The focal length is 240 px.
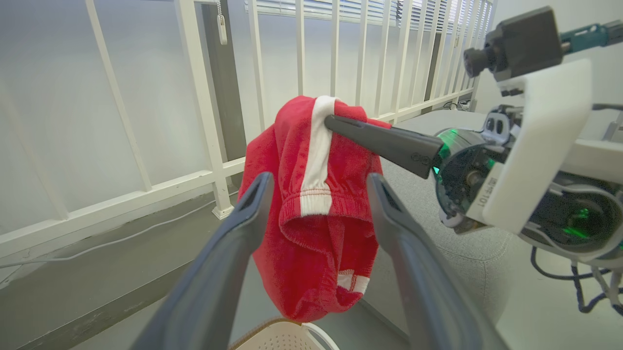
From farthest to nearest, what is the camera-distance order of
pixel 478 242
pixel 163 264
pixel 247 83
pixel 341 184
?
1. pixel 247 83
2. pixel 163 264
3. pixel 478 242
4. pixel 341 184

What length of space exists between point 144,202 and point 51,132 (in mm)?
352

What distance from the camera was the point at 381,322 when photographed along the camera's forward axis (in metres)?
0.598

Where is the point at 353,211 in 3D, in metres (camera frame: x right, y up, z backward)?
(0.027, -0.028, -0.155)

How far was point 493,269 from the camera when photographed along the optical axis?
0.372 m

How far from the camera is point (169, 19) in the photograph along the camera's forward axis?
30.09 inches

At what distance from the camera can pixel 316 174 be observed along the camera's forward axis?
0.523 feet

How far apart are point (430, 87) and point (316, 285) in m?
2.169

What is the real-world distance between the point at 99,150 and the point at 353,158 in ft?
3.042

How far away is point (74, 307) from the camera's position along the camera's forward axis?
53.6 centimetres

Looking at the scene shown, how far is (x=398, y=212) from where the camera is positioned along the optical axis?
84mm

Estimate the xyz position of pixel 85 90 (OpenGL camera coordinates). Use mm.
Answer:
(-673, 233, -680)

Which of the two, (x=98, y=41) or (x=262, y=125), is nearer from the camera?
(x=98, y=41)

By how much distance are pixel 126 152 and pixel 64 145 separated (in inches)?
6.33

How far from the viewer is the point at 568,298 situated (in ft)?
2.101

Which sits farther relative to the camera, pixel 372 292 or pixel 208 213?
pixel 208 213

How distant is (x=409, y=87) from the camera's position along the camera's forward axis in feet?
5.674

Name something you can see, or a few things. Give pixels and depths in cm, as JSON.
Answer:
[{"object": "garment", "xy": [312, 233], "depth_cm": 16.8}]
